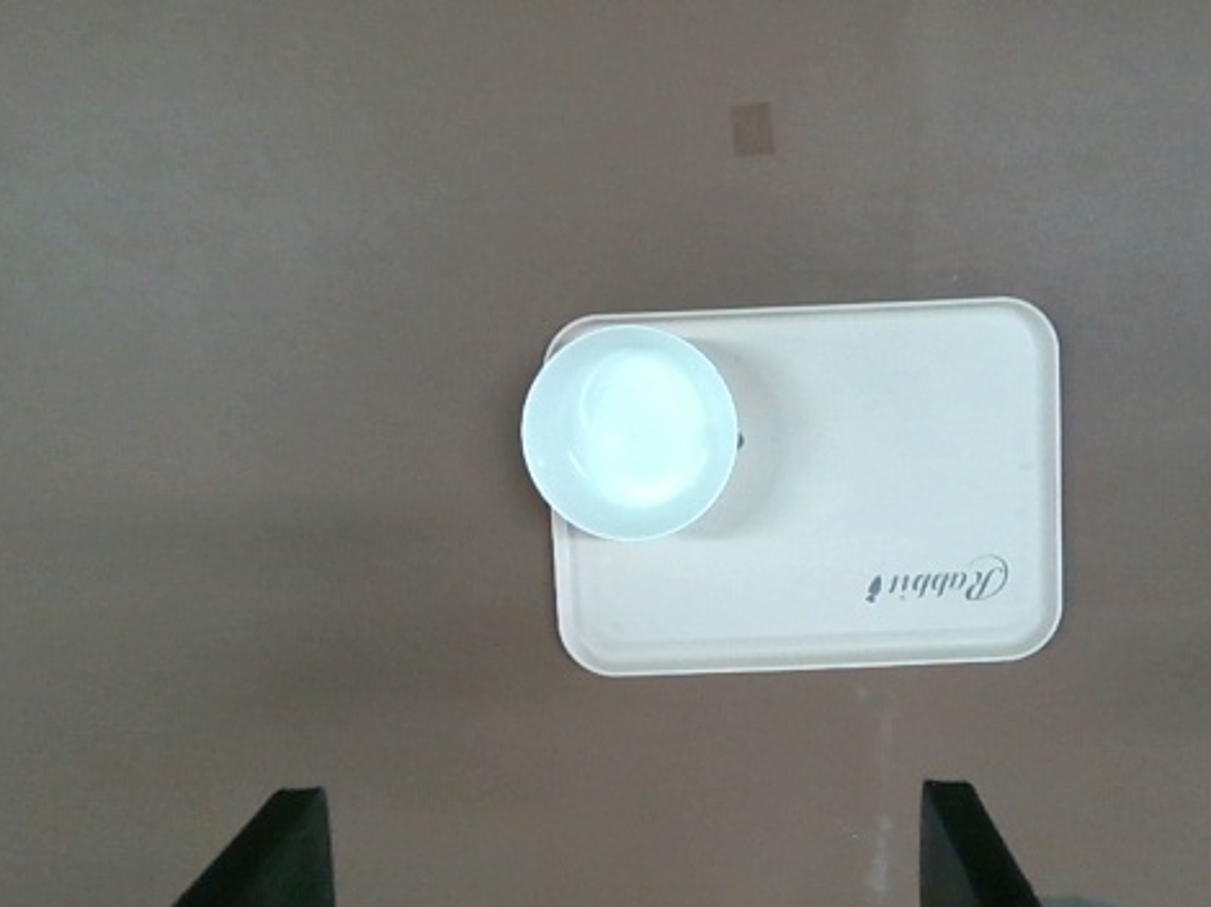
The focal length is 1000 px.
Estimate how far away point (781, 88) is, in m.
0.584
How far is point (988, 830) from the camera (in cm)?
13.0
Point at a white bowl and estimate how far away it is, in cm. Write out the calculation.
Position in the image: (629, 413)
Endpoints: (616, 325), (642, 537)
Apparent size = sqrt((642 - 616)^2 + (537 - 325)^2) = 214 px
Real size ≈ 12.1 cm
Distance from the camera = focal length * real size / apparent size = 1000 * 12.1 / 214 = 56.5 cm
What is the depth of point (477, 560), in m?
0.612
